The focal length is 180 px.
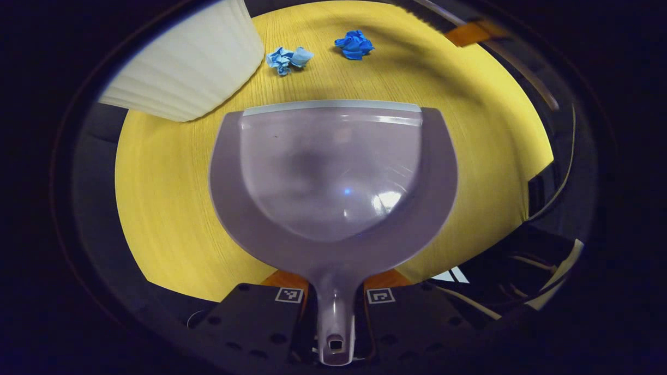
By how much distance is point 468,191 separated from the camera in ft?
0.527

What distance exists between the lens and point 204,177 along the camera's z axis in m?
0.167

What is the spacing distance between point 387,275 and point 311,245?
2.55 inches

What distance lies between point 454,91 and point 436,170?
0.523 feet

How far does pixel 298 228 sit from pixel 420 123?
0.511ft

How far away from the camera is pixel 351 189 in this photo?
0.144 m

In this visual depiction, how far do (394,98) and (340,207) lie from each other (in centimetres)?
14.9

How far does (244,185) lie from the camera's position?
0.142m

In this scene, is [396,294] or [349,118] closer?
[396,294]

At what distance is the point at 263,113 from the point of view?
14.1 cm

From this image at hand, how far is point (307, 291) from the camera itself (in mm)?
83

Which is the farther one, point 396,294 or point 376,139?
point 376,139

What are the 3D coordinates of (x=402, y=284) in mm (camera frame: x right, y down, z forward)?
(41, 66, 83)

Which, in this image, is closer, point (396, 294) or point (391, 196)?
point (396, 294)

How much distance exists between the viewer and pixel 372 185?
0.144 m

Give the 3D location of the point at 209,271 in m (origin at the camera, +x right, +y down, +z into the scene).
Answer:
(-0.169, 0.128, 0.165)

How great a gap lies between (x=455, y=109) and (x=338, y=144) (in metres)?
0.169

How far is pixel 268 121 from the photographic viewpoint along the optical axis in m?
0.142

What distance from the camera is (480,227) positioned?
0.161 meters

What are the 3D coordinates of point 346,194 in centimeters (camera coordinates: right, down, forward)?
(1.0, 0.6, 14.4)

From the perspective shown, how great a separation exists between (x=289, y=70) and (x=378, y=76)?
10.7cm
